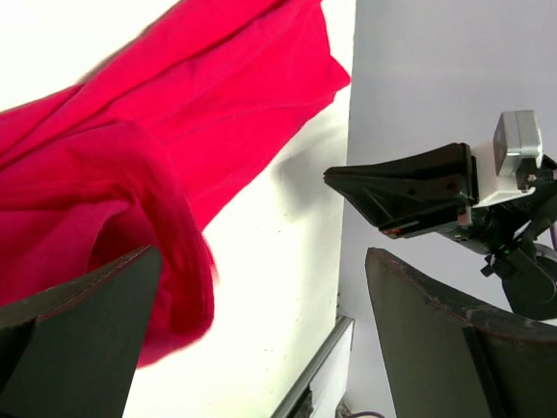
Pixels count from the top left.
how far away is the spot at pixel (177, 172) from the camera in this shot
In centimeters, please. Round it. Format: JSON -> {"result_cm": 27}
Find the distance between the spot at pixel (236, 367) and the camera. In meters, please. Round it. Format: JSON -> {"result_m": 0.43}
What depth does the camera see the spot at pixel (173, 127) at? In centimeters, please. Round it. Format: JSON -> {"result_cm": 25}
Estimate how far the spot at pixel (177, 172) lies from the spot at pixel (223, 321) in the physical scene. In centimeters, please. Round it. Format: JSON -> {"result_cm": 18}
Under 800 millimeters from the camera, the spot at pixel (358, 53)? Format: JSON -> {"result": true}
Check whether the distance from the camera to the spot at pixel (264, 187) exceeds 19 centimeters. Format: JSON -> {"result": true}
